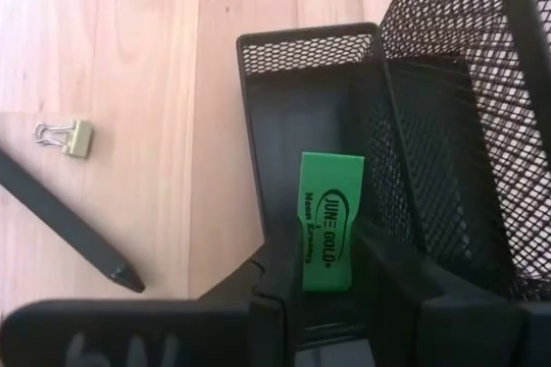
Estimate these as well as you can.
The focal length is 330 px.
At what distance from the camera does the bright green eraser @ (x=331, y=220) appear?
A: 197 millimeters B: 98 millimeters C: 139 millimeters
B
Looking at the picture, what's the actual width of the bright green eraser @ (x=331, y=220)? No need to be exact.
16 millimeters
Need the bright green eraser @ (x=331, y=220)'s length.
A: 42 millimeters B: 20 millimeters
A
